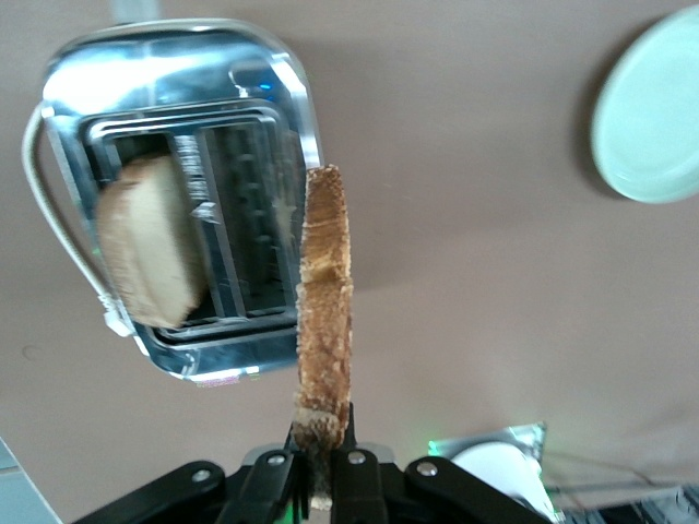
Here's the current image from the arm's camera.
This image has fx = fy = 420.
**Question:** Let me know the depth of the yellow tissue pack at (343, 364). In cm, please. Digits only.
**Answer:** No yellow tissue pack visible

**Question:** Give the pixel coordinates of a light-brown bread slice.
**Answer:** (326, 317)

**Question:** What depth does the camera see the surface at (492, 170) at (cm)? Digits only.
**Answer:** 47.4

